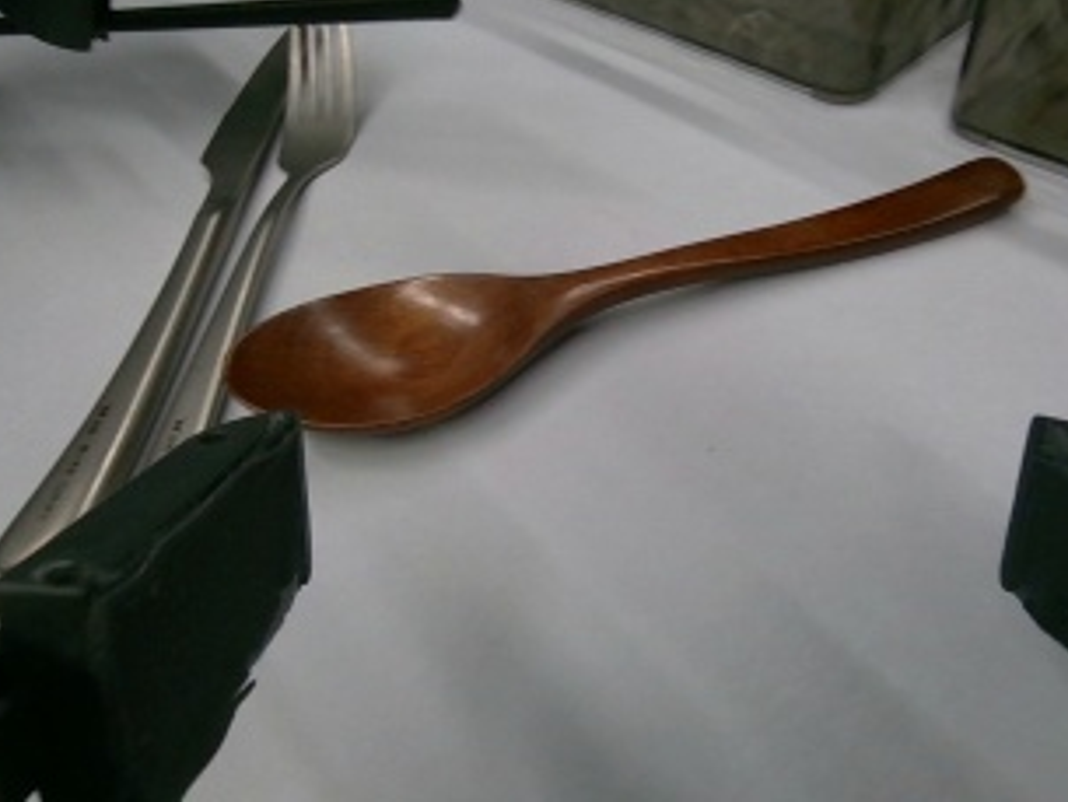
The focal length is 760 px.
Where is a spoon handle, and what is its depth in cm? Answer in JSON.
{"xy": [968, 194], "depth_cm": 17.3}
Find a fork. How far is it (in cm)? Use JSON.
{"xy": [316, 138], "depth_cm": 23.4}
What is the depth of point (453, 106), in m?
0.238
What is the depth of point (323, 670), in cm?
13.2
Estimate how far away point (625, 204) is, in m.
0.196
